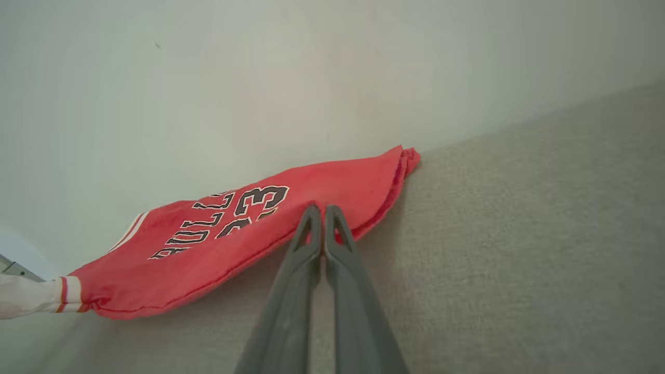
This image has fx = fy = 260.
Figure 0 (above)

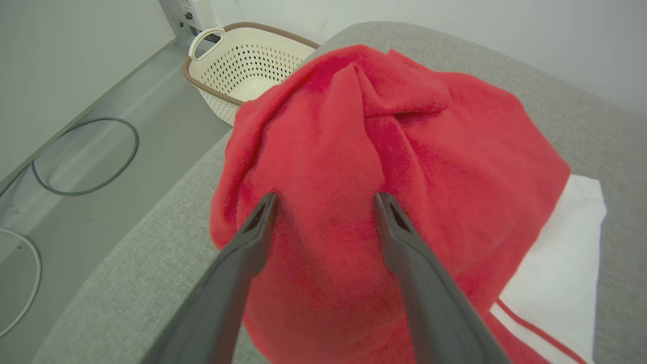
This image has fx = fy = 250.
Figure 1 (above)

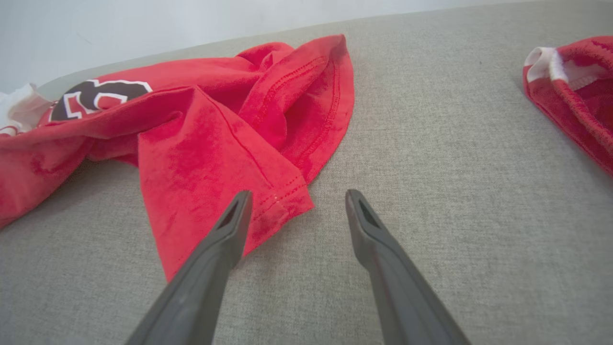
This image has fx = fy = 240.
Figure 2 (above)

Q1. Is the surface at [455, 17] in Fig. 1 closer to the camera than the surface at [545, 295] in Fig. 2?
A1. No.

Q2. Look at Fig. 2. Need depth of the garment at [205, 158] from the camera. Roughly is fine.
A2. 128 mm.

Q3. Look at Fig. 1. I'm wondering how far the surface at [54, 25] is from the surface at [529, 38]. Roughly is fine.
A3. 824 mm.

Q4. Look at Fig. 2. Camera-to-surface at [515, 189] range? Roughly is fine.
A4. 120 mm.

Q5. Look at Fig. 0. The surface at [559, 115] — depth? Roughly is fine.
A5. 226 mm.

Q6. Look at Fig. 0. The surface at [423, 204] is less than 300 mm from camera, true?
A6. Yes.

